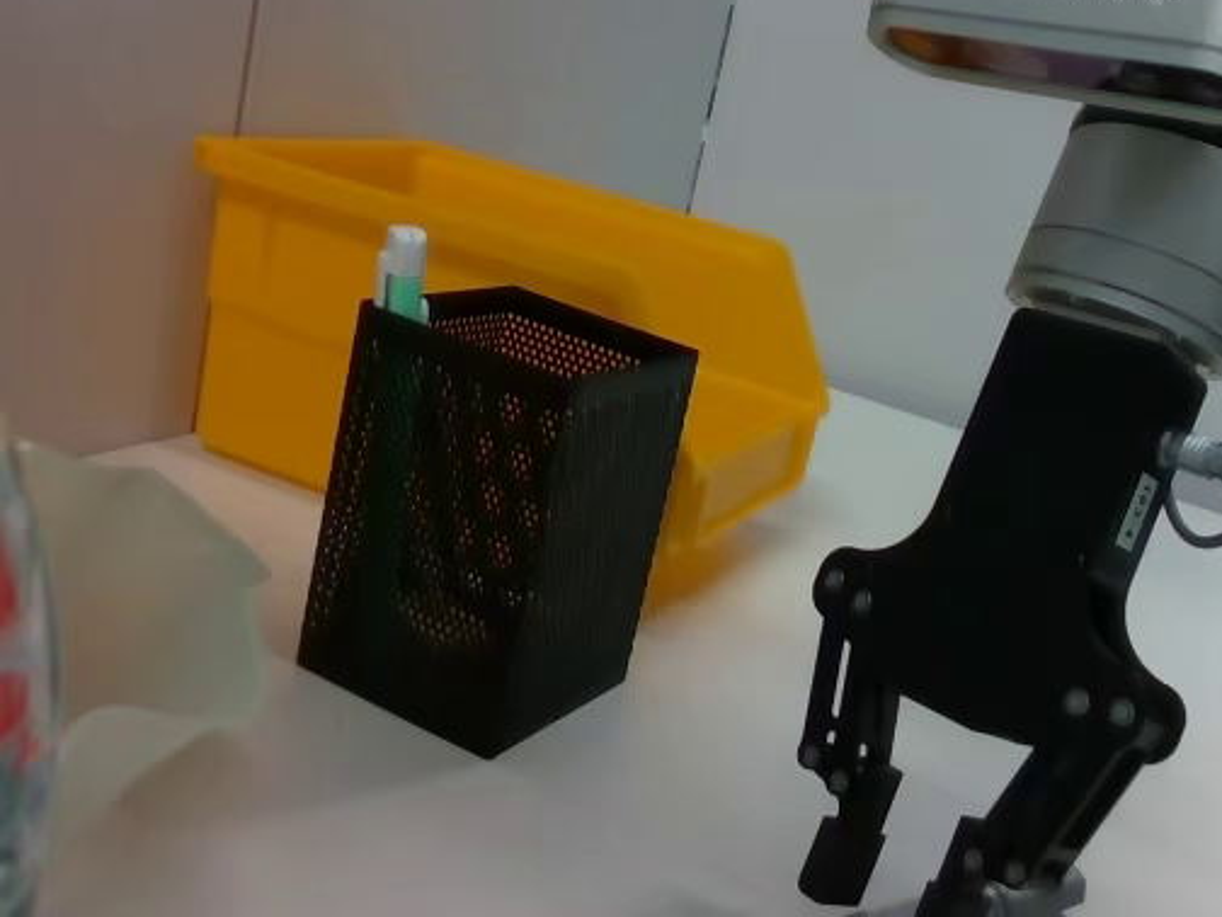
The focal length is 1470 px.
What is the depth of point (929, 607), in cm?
31.3
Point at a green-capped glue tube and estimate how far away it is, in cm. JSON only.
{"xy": [401, 270], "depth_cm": 41.4}
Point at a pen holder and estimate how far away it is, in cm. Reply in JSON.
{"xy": [498, 520], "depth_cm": 39.3}
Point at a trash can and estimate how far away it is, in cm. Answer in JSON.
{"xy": [532, 275], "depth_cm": 49.7}
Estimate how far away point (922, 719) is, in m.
0.484
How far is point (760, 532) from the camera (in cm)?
62.5
